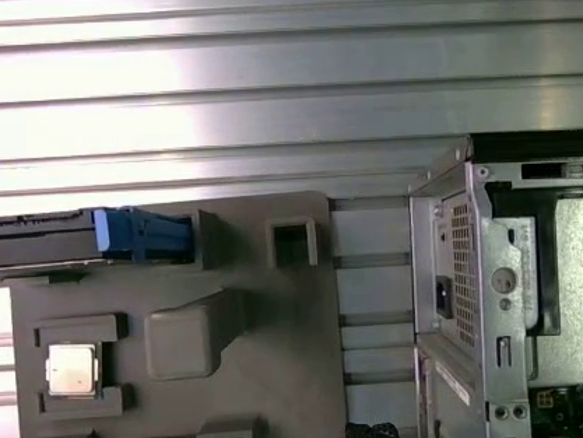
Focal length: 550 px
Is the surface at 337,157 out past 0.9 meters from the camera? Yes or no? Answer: No
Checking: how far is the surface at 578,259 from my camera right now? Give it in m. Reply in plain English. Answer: I'd estimate 0.212 meters.
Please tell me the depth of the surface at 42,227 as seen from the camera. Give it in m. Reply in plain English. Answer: Around 0.234 meters.
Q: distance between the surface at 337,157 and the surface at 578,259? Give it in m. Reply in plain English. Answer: My estimate is 0.197 meters.
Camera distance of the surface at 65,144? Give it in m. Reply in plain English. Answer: The camera is 0.395 meters from the surface at 65,144.
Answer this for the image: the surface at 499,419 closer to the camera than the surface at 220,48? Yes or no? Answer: Yes
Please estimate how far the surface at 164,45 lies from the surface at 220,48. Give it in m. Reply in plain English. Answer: Estimated: 0.039 meters.
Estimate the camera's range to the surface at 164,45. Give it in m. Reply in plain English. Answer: Close to 0.393 meters.
